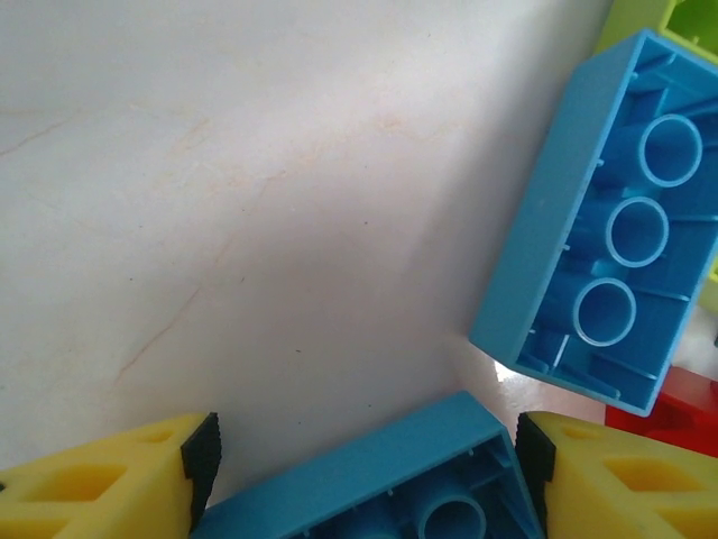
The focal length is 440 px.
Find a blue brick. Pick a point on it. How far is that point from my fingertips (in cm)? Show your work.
Where the fingertips would meet: pixel (367, 433), depth ≈ 9.4 cm
Blue brick: pixel (601, 268), depth ≈ 8.2 cm
Forward = object depth − fingertip depth = 8.2 − 9.4 = -1.2 cm
Right of the fingertips ≈ 4.4 cm
Down from the fingertips ≈ -3.5 cm
Distance = √(forward² + right² + down²) = √((-1.2)² + 4.4² + (-3.5)²) = 5.7 cm
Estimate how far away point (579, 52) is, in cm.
9.7
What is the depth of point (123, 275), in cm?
8.7
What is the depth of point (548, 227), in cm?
8.0
